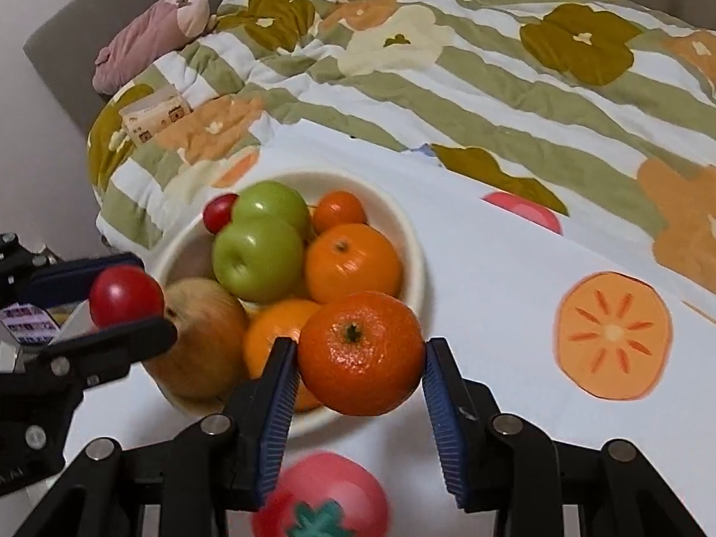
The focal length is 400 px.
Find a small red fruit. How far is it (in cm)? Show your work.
Position in the image: (219, 211)
Opposite edges: (204, 226), (236, 194)
Apparent span = √((236 − 204)² + (226 − 194)²) = 45 px
Physical span ≈ 3.4 cm
Depth = focal length × physical span / apparent span = 400 × 3.4 / 45 = 30.2 cm
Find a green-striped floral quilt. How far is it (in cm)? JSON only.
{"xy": [484, 66], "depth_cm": 64.1}
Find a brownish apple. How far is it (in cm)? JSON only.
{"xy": [202, 343], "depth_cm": 19.4}
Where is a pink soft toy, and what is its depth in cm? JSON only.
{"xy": [150, 35], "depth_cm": 82.1}
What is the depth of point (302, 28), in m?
0.903
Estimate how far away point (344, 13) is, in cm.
89.0
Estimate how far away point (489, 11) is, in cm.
74.6
